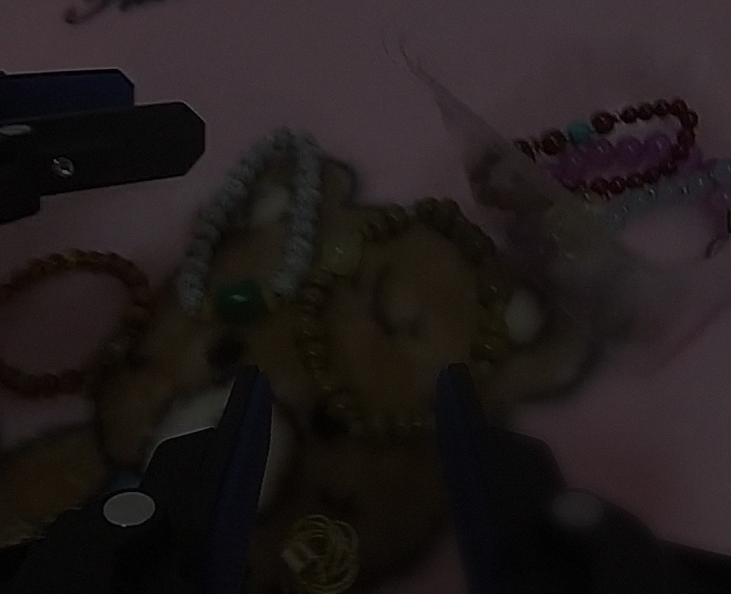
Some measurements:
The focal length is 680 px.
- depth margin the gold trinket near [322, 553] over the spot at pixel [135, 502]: 0.07m
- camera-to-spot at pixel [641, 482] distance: 0.14m
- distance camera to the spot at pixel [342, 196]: 0.21m
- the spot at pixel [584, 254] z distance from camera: 0.18m
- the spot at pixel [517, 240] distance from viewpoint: 0.19m
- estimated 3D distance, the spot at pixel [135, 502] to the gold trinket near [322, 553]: 0.08m
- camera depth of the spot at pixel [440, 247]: 0.19m
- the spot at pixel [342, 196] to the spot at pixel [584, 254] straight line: 0.08m
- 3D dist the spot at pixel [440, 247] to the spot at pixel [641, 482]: 0.09m
